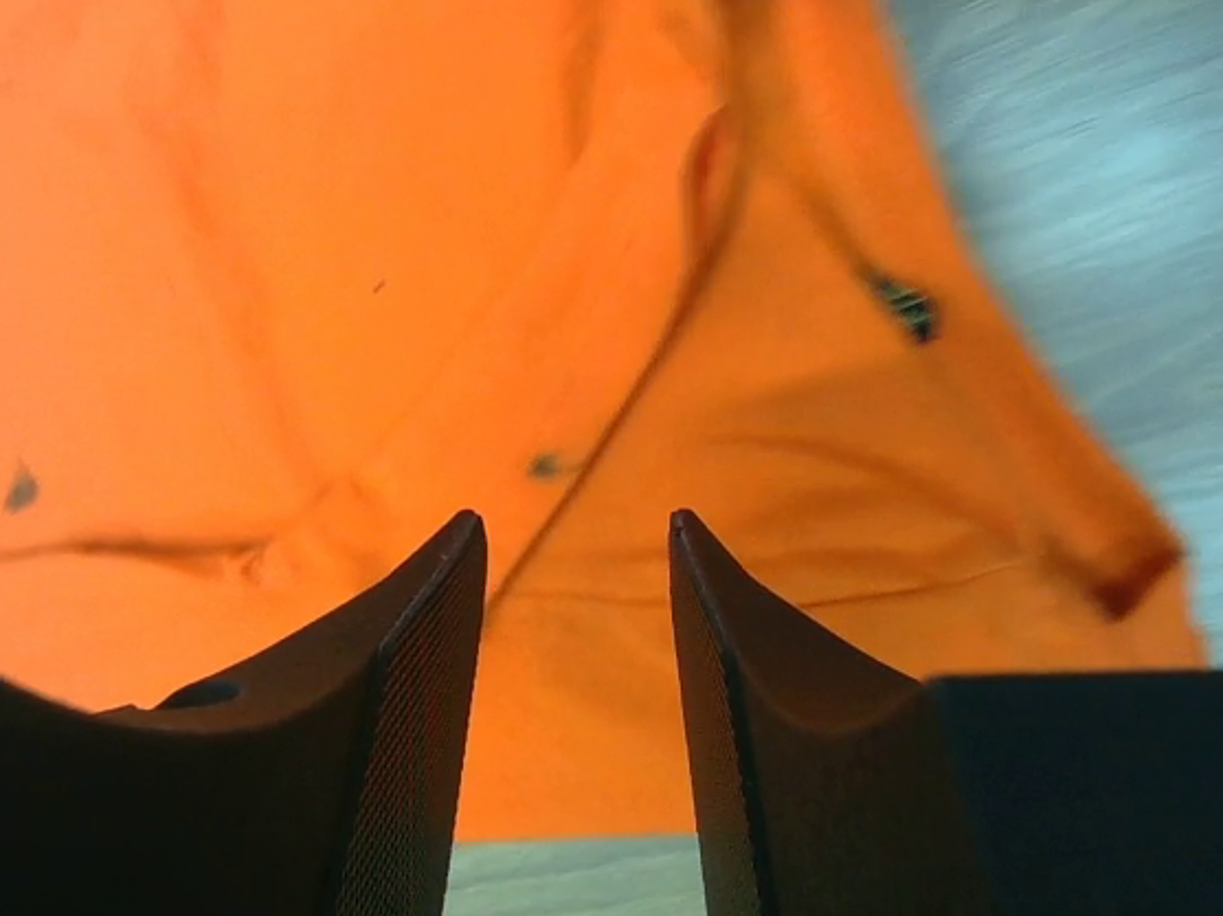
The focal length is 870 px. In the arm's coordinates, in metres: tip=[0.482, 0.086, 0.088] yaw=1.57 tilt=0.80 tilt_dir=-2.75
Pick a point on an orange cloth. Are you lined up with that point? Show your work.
Orange cloth: pixel (341, 214)
Spot straight below the gripper: (685, 457)
Gap right in the image ≈ -0.095 m
Gap up in the image ≈ 0.063 m
Image right, in the arm's axes = (cos(yaw), sin(yaw)) = (cos(1.57), sin(1.57)) = (0.001, 1.000)
Image up, in the arm's axes = (-sin(yaw), cos(yaw)) = (-1.000, 0.001)
Move = gap right · image right + gap up · image up = -0.095 · (0.001, 1.000) + 0.063 · (-1.000, 0.001) = (-0.063, -0.095) m
Target = tip + move = (0.482, 0.086) + (-0.063, -0.095) = (0.419, -0.009) m
Length of the move = √((-0.063)² + (-0.095)²) = 0.114 m
Lined up (within 0.02 m)? 0.114 ≥ 0.02, so no
